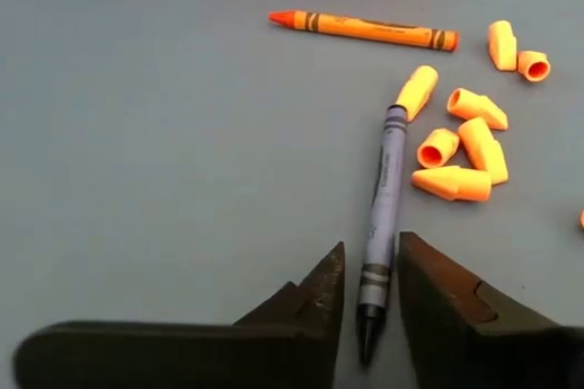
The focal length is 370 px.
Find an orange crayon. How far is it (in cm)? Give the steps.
Position in the image: (330, 24)
Opposite edges: (268, 15), (457, 42)
Apparent span = √((457 - 268)² + (42 - 15)²) = 191 px
Physical span ≈ 7.7 cm
Depth = focal length × physical span / apparent span = 370 × 7.7 / 191 = 14.9 cm
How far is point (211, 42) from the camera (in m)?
0.143
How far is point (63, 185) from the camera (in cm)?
10.4
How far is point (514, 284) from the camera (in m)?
0.093
